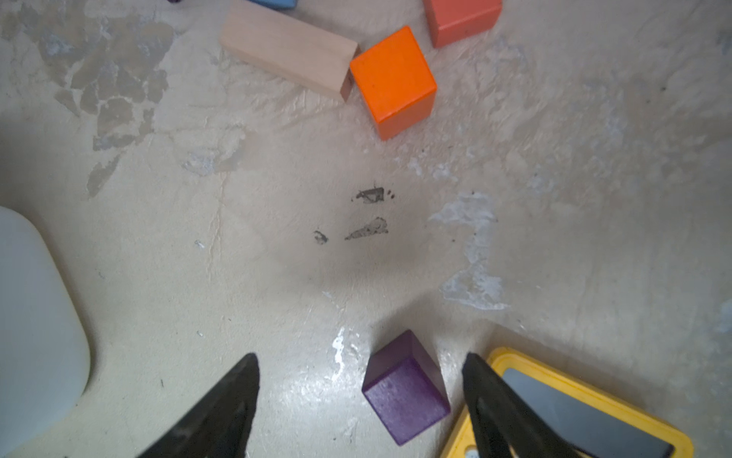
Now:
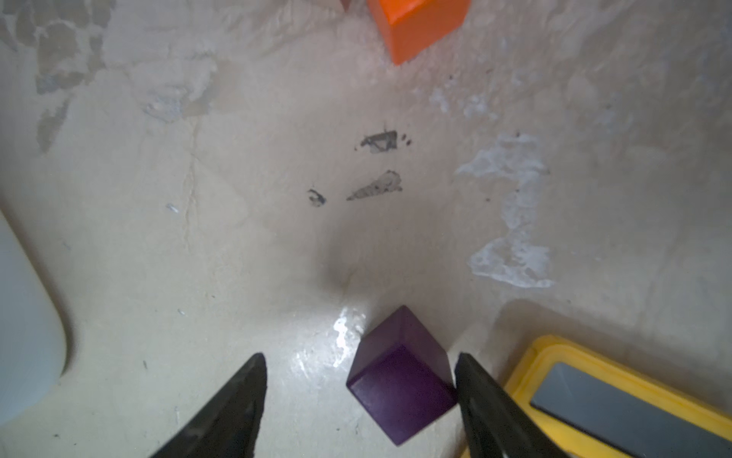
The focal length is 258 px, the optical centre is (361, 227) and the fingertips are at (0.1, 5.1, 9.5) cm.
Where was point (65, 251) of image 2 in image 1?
[99, 280]
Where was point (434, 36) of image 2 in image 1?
[409, 122]
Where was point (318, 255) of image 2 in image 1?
[321, 284]
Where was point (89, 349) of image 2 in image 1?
[110, 369]
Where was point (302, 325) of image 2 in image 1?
[305, 344]
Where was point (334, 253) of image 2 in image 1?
[334, 282]
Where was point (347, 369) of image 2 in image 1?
[343, 382]
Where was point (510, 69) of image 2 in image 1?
[465, 146]
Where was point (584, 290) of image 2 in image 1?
[529, 311]
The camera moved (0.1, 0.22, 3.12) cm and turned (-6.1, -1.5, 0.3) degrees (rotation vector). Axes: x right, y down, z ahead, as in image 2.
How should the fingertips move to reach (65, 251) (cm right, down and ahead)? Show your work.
Same point in image 1: (99, 280)
Lens distortion: small
Without the rotation = (99, 280) rotated by (6.1, 1.5, -0.3) degrees = (117, 252)
Shift in x = 117 - 65 = 52 px
Pixels from centre = 117 - 361 = -244 px
Depth = (focal length * move right - pixels from centre * move ahead) / shift = (258 * 0.1 - (-244) * 3.12) / 52 = (25.8 - (-761.28)) / 52 = 787.08 / 52 = 15.1 cm
Right of the camera = (x - centre x) * depth / focal length = (65 - 361) * 15.1 / 258 = -17.3 cm
Down from the camera = (y - centre y) * depth / focal length = (251 - 227) * 15.1 / 258 = 1.4 cm
From the fingertips = (right, down, depth) - fingertips = (-17.3, 1.4, 15.1) - (0.1, 5.1, 9.5) = (-17.4, -3.7, 5.6) cm
Would the fingertips close on that exact spot? no
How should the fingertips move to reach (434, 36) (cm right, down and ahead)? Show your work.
Same point in image 1: (409, 122)
Lens distortion: small
Without the rotation = (409, 122) rotated by (6.1, 1.5, -0.3) degrees = (418, 87)
Shift in y = 87 - 36 = 51 px
Pixels from centre = 87 - 227 = -140 px
Depth = (focal length * move down - pixels from centre * move ahead) / shift = (258 * 0.22 - (-140) * 3.12) / 51 = (56.76 - (-436.8)) / 51 = 493.56 / 51 = 9.7 cm
Right of the camera: about 2.7 cm
Down from the camera: about -6.7 cm
From the fingertips = (right, down, depth) - fingertips = (2.7, -6.7, 9.7) - (0.1, 5.1, 9.5) = (2.6, -11.8, 0.2) cm
Would the fingertips close on that exact spot? no
